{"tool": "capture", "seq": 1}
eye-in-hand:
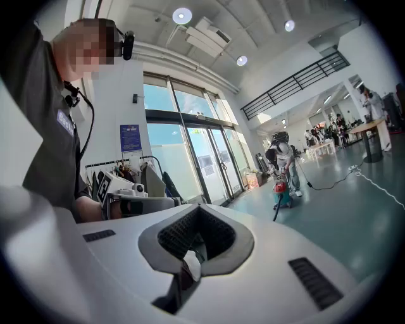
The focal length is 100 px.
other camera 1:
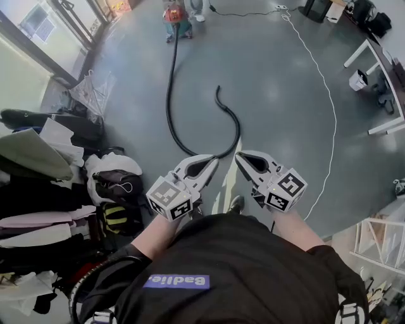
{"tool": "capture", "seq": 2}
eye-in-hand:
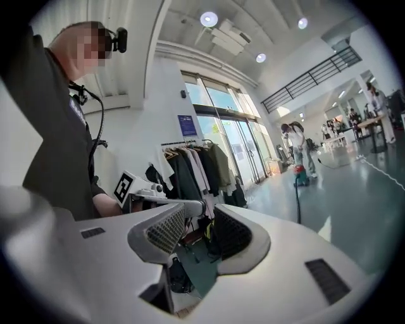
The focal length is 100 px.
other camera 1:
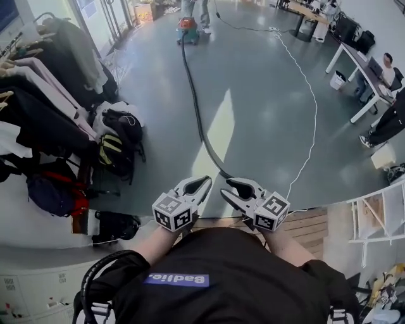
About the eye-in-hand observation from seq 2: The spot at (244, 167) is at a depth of 2.83 metres.
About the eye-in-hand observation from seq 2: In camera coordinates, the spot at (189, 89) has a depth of 2.67 metres.
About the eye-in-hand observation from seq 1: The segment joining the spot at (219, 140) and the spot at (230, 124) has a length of 1.36 metres.
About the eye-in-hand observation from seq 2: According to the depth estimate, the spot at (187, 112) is 1.88 metres from the camera.
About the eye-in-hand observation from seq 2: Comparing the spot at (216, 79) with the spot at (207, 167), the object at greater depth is the spot at (216, 79).
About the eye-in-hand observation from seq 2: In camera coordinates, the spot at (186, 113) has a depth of 1.86 metres.
